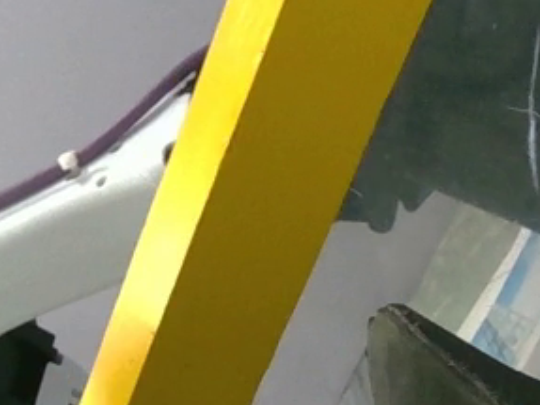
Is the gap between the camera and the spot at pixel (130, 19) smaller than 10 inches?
no

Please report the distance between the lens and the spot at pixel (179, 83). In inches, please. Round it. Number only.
14

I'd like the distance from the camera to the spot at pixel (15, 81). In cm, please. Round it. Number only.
71

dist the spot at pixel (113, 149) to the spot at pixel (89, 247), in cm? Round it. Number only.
4

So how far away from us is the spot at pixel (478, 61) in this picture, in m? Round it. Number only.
0.30

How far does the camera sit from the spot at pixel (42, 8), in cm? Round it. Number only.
69

